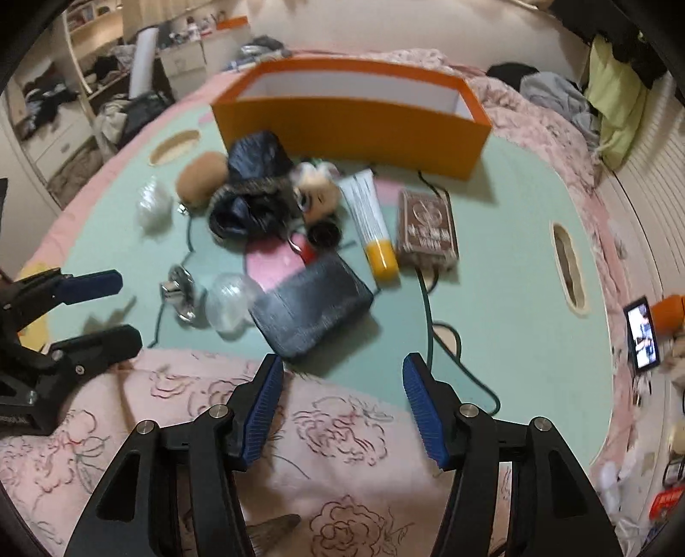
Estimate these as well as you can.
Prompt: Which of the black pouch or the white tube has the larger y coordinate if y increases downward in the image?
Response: The black pouch.

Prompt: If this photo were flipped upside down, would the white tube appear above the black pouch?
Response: No.

